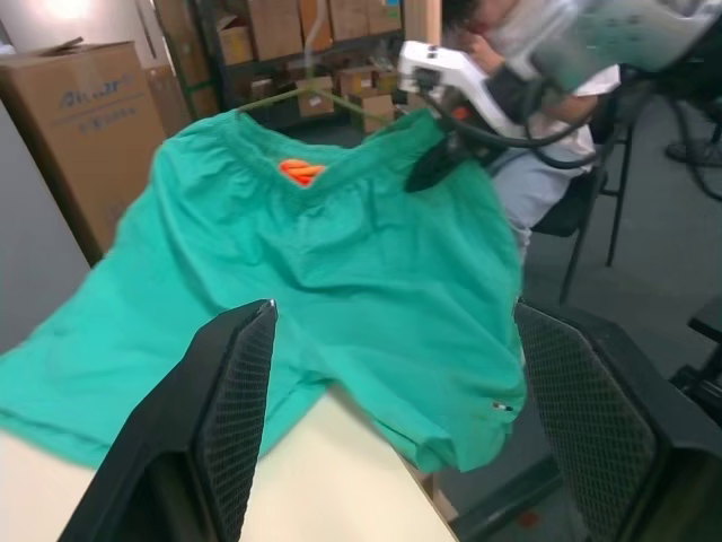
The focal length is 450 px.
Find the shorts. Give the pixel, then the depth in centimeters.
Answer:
(337, 260), 40.8 centimeters

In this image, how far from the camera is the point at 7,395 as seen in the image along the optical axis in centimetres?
34.8

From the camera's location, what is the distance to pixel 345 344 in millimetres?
353

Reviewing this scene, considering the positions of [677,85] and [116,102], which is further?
[116,102]

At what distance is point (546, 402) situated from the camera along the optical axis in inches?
3.50

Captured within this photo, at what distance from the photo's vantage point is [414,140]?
0.37 m

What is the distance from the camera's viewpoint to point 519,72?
0.987 feet

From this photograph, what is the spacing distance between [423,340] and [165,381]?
0.970 ft

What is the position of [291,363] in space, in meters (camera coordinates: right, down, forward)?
(-0.052, 0.066, 0.333)

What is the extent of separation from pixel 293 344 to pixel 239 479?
0.900ft

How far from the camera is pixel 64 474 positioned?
0.29m

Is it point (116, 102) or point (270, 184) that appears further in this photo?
point (116, 102)

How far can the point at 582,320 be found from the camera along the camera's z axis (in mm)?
84

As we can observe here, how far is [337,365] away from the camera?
1.069ft

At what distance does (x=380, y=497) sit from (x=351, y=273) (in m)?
0.20

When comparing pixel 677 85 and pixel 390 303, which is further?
pixel 390 303

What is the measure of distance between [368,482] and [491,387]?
116 mm

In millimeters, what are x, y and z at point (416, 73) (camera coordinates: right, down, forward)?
(39, -140, 309)

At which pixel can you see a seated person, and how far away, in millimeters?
[521, 185], 1027 millimeters
